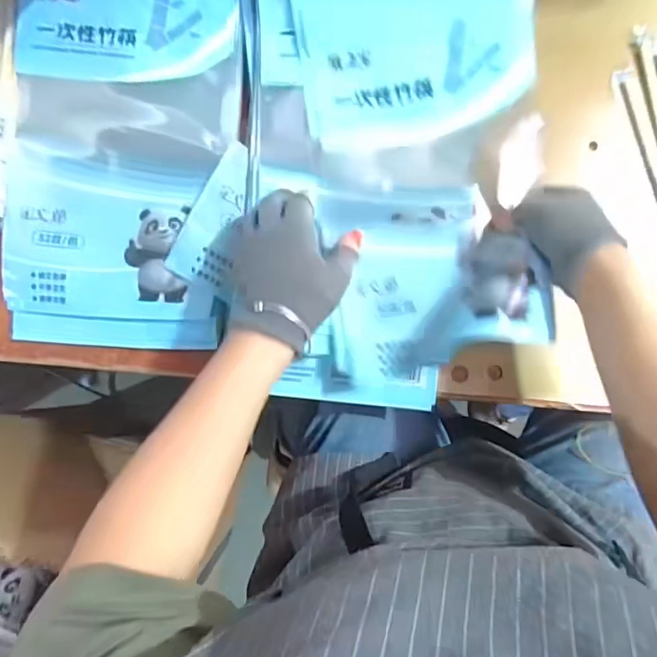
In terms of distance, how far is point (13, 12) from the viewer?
484 mm

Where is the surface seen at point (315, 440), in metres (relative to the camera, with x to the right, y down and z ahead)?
(-0.012, 0.122, 0.513)

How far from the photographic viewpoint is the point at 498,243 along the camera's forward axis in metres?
0.42

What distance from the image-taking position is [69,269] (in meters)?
0.47

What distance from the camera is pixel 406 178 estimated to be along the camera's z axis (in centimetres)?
46.0

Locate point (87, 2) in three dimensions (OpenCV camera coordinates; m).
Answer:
(-0.218, -0.296, 0.483)

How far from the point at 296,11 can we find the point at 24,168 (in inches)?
11.21

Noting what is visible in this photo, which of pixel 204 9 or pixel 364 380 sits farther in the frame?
pixel 204 9

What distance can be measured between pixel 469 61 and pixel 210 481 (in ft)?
1.35

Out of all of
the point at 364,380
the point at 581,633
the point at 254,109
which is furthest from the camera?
the point at 254,109

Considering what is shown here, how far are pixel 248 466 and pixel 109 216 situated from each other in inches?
24.00

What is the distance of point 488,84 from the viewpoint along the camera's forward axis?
441 mm

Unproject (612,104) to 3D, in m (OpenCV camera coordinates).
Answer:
(0.277, -0.214, 0.469)

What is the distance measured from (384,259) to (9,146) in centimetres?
35.9

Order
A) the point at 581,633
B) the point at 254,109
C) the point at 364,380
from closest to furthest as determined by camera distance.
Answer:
the point at 581,633 < the point at 364,380 < the point at 254,109

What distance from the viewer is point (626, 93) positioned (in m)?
0.47

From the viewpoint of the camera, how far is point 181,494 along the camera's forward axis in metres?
0.31

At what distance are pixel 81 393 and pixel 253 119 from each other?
73.3 cm

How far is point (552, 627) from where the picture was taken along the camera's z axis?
209mm

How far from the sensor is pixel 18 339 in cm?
47.7

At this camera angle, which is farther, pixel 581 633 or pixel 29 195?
pixel 29 195

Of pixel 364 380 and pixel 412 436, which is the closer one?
pixel 364 380

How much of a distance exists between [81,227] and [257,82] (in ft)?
0.70
